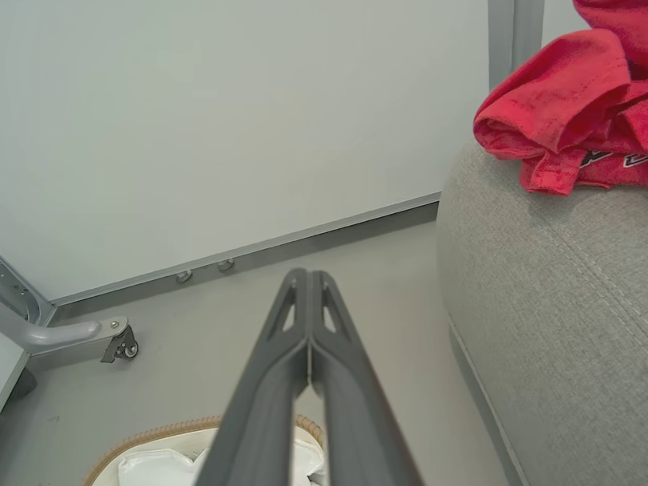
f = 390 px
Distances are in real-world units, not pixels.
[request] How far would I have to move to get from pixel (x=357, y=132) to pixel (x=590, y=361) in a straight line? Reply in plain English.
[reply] As the crow flies, pixel (x=357, y=132) to pixel (x=590, y=361) is 50.3 centimetres.
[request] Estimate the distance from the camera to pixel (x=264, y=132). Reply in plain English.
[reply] Pixel (x=264, y=132) lies at roughly 63.1 centimetres from the camera.
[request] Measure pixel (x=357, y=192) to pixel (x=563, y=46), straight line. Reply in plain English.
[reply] Pixel (x=563, y=46) lies at a distance from pixel (x=357, y=192) of about 48.0 centimetres.
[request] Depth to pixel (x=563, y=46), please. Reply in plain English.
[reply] The camera is separated from pixel (x=563, y=46) by 25.1 centimetres.
